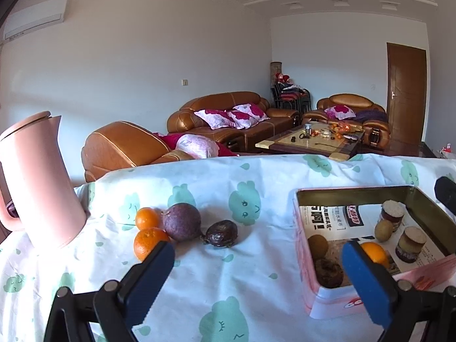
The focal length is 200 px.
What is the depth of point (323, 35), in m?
3.260
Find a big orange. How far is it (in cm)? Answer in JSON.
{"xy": [146, 239], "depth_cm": 19.4}
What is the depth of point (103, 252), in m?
0.203
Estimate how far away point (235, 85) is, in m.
3.291
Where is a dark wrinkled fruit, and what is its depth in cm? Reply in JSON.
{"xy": [221, 233], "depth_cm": 21.8}
